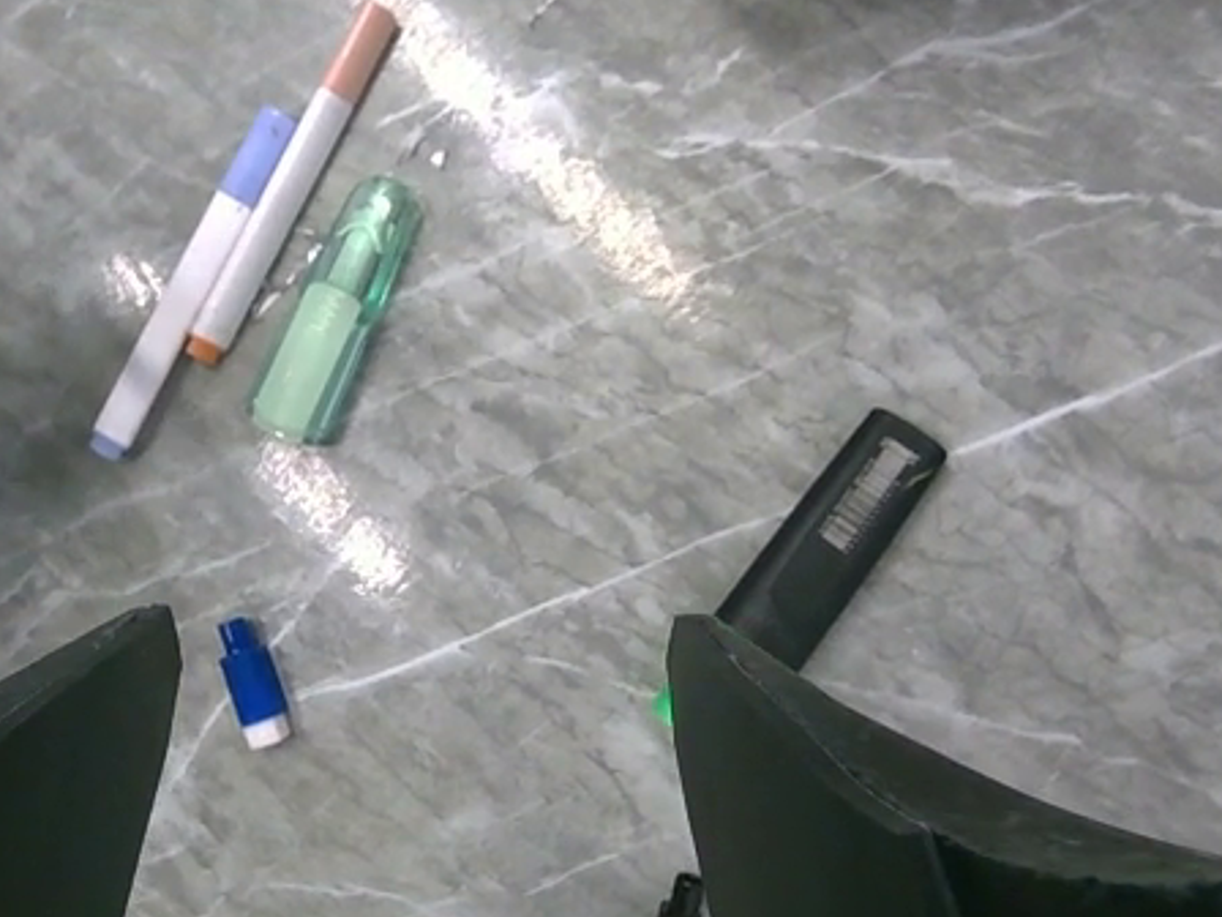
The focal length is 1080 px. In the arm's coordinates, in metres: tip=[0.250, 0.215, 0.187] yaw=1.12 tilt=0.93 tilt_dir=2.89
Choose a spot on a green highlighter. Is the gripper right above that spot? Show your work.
Green highlighter: pixel (298, 399)
Where the gripper would land: (593, 580)
Gap right in the image: about -0.087 m
Gap up in the image: about 0.054 m
Image right, in the arm's axes = (cos(yaw), sin(yaw)) = (cos(1.12), sin(1.12)) = (0.436, 0.900)
Image up, in the arm's axes = (-sin(yaw), cos(yaw)) = (-0.900, 0.436)
Move = gap right * image right + gap up * image up = -0.087 * (0.436, 0.900) + 0.054 * (-0.900, 0.436) = (-0.087, -0.055) m
New position = tip + move = (0.250, 0.215) + (-0.087, -0.055) = (0.163, 0.160) m
Length of the move = sqrt((-0.087)^2 + (-0.055)^2) = 0.103 m
Lined up (within 0.02 m)? 0.103 >= 0.02, so no
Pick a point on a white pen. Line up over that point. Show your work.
White pen: pixel (156, 350)
Where the gripper would land: (593, 580)
Gap right in the image: about -0.137 m
Gap up in the image: about 0.072 m
Image right, in the arm's axes = (cos(yaw), sin(yaw)) = (cos(1.12), sin(1.12)) = (0.436, 0.900)
Image up, in the arm's axes = (-sin(yaw), cos(yaw)) = (-0.900, 0.436)
Move = gap right * image right + gap up * image up = -0.137 * (0.436, 0.900) + 0.072 * (-0.900, 0.436) = (-0.125, -0.092) m
New position = tip + move = (0.250, 0.215) + (-0.125, -0.092) = (0.125, 0.123) m
Length of the move = sqrt((-0.125)^2 + (-0.092)^2) = 0.155 m
Lined up before moving (within 0.02 m)? 0.155 >= 0.02, so no
